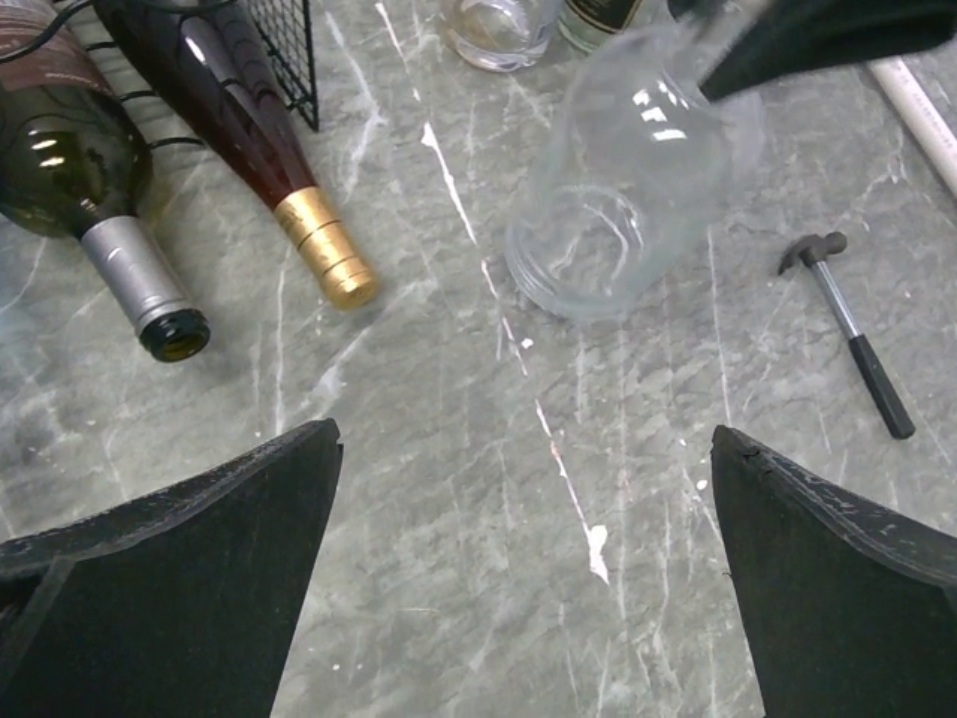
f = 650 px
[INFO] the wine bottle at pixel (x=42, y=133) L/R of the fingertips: Left.
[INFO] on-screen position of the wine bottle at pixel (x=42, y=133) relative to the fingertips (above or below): Above.
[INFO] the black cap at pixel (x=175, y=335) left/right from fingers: Left by 16.3 centimeters.
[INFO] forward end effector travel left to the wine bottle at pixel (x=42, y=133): 18.3 centimeters.
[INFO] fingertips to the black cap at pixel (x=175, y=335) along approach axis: 10.9 centimeters.
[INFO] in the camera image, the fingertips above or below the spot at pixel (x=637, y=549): Above.
